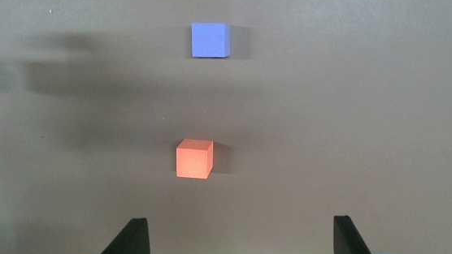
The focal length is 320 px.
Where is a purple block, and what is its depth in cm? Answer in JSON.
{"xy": [210, 40], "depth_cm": 56.2}
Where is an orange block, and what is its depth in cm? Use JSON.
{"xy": [195, 159], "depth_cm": 61.7}
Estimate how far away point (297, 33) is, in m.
0.605
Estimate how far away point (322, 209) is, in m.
0.683
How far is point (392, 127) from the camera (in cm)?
63.1
